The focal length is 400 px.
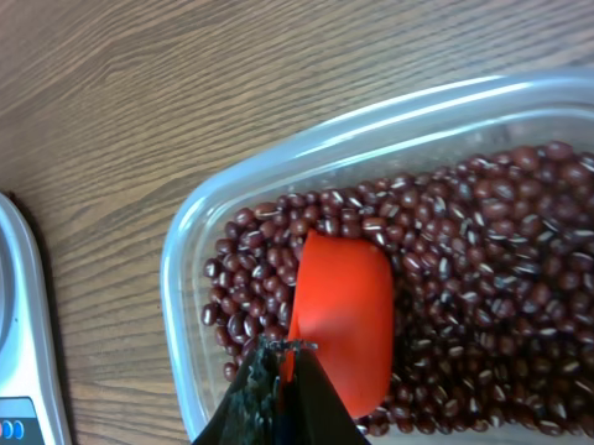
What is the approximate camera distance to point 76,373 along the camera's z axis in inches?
11.01

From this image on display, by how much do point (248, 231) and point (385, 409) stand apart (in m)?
0.082

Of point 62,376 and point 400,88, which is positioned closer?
point 400,88

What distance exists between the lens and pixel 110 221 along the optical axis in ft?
0.858

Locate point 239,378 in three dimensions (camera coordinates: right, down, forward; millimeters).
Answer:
(-11, 30, 76)

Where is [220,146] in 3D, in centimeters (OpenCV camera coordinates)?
(-4.2, -4.2, 22.1)

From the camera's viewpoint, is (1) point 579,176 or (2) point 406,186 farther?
(2) point 406,186

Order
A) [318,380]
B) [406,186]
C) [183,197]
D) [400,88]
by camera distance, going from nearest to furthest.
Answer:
[318,380]
[406,186]
[400,88]
[183,197]

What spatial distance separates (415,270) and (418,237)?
11 mm

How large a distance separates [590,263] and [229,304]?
114 millimetres

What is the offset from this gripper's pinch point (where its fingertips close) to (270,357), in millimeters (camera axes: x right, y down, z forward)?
(-4, -6, -10)

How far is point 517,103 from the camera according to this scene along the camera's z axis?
9.3cm

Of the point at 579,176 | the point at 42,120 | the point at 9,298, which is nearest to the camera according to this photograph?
the point at 579,176

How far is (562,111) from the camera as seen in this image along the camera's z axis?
0.309 feet

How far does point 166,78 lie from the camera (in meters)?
0.238

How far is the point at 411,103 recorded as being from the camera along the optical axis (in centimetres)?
10.3

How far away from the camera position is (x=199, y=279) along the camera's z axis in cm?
14.6

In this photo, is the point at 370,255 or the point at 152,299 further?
the point at 152,299

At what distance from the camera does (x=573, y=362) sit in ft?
0.405

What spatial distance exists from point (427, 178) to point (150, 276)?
179 mm

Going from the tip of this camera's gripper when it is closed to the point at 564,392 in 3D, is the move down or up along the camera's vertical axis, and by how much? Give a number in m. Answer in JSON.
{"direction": "down", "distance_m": 0.018}

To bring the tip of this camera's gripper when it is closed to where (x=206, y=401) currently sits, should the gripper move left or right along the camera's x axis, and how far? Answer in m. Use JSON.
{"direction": "left", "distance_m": 0.030}

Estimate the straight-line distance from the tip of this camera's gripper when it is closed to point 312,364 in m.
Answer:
0.015

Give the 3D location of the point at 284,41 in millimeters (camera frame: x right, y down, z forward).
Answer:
(-7, -92, 202)

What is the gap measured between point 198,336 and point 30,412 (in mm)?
214

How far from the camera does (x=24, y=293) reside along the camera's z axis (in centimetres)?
27.0

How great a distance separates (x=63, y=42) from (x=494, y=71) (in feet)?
0.928
